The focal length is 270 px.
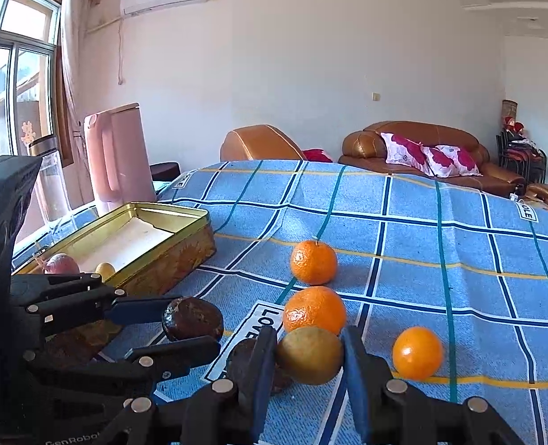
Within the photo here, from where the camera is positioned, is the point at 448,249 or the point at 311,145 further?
the point at 311,145

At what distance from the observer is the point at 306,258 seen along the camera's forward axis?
9.93 inches

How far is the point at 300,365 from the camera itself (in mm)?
94

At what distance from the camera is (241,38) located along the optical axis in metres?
2.114

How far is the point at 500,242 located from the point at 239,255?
1.107 feet

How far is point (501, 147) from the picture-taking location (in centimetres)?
271.5

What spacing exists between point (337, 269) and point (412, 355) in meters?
0.145

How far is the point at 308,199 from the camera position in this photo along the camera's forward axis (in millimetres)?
411

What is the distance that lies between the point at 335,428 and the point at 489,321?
6.77 inches

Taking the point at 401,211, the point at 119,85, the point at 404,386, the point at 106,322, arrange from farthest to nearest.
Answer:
the point at 119,85 → the point at 401,211 → the point at 106,322 → the point at 404,386

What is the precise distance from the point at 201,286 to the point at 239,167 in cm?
28.9

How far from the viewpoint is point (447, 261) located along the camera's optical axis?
0.267 metres

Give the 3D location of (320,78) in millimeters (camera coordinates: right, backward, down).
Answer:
(413, -2417, -1438)

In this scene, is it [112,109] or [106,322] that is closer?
[106,322]

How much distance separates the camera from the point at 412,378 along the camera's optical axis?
0.460ft

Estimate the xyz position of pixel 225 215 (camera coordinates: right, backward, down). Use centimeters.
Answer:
(-7.8, -43.3, -1.2)

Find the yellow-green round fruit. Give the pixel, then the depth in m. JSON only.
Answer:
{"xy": [310, 355], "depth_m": 0.094}

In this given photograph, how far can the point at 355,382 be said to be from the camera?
7.5 cm
